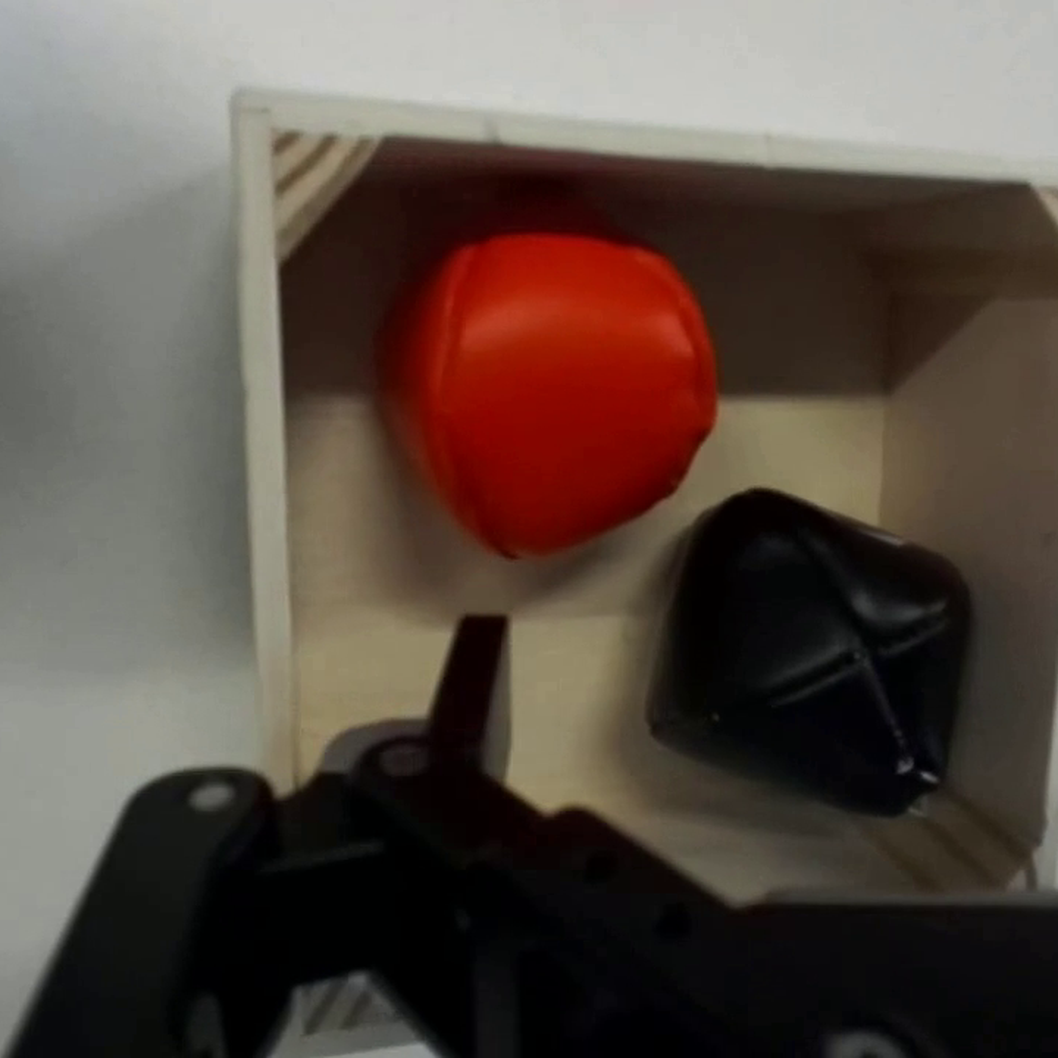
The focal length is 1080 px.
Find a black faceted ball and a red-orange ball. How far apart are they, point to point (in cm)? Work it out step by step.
Black faceted ball: pixel (817, 676), depth ~ 18.1 cm
Red-orange ball: pixel (562, 388), depth ~ 16.2 cm
Offset in the image plane ~ 6.2 cm
Depth offset = 18.1 - 16.2 = 1.9 cm
Distance = sqrt(offset in the image plane**2 + depth offset**2) = sqrt(6.2**2 + 1.9**2) = 6.5 cm
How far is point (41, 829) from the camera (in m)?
0.197
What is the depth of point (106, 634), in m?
0.194
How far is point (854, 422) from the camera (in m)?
0.225
